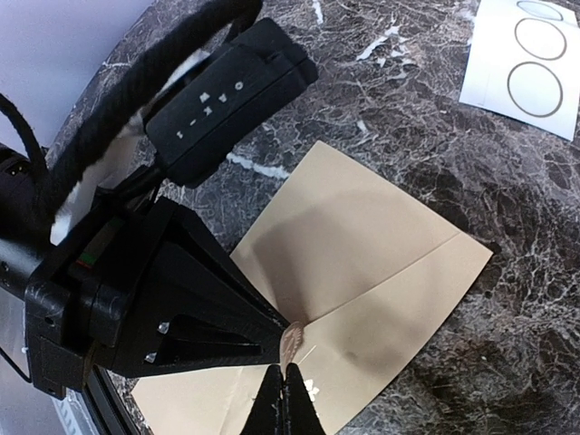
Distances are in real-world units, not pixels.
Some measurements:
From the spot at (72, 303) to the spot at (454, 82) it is 7.7 in.
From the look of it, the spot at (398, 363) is 4.8 in from the camera.
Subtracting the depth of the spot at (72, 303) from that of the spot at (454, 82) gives 3.0 in.
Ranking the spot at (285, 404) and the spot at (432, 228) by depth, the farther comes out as the spot at (432, 228).
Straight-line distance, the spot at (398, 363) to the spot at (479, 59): 6.4 in.
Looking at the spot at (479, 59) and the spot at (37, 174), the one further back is the spot at (479, 59).
